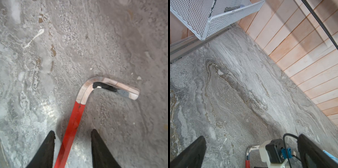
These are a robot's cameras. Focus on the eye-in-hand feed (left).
The along-axis distance from the fingertips to the chrome bend at (86, 88) works out to 22mm.
The lateral move that lines the hand up with the chrome bend at (86, 88) is 17mm to the right.
In the gripper's frame, the chrome bend at (86, 88) sits relative to its pointing line, up or down, at 38mm up.
